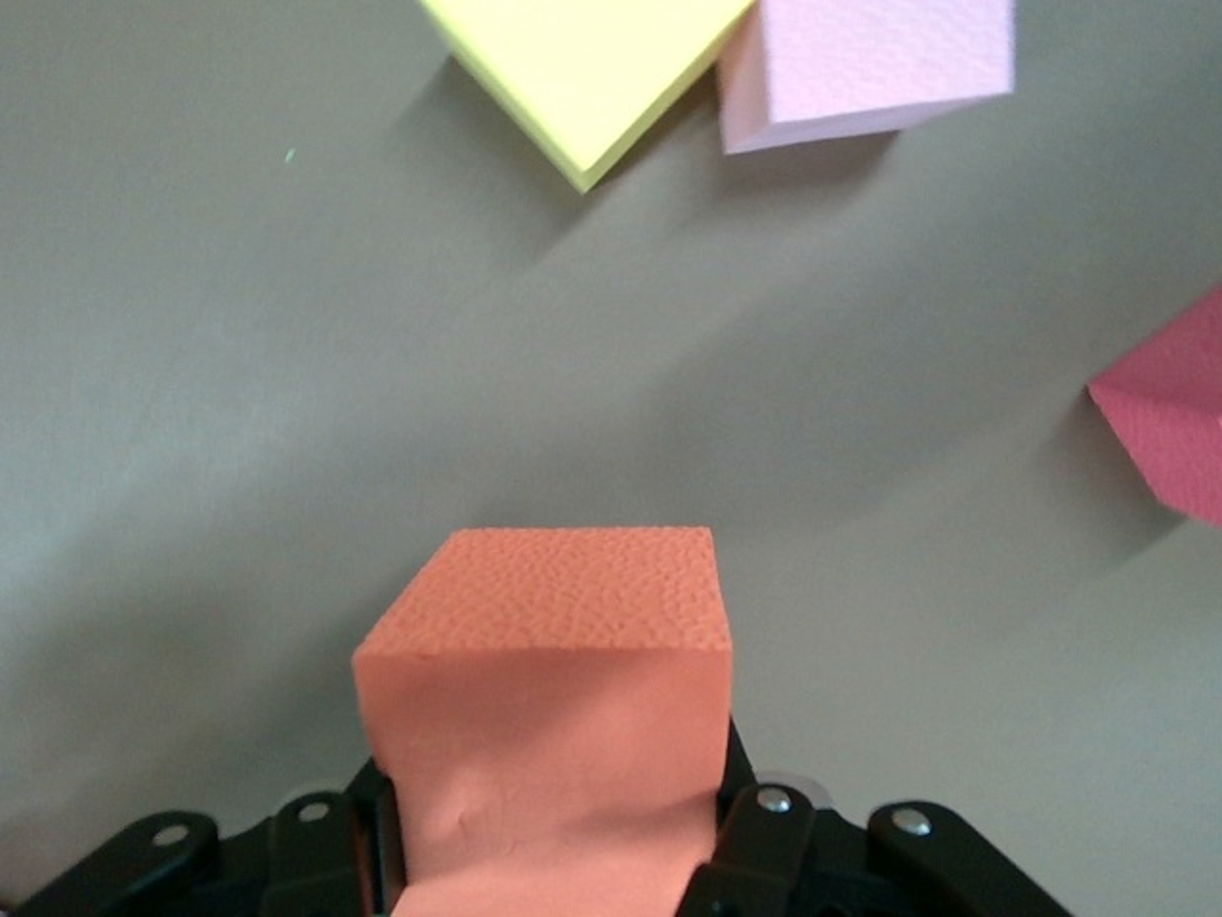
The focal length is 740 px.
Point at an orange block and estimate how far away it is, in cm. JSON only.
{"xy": [545, 673], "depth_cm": 11.3}
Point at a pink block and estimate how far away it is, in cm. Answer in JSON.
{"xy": [812, 67], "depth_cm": 17.9}
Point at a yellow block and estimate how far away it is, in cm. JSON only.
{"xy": [583, 71], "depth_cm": 17.8}
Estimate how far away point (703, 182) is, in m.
0.24
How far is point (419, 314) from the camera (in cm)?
24.9
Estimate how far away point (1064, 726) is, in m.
0.30
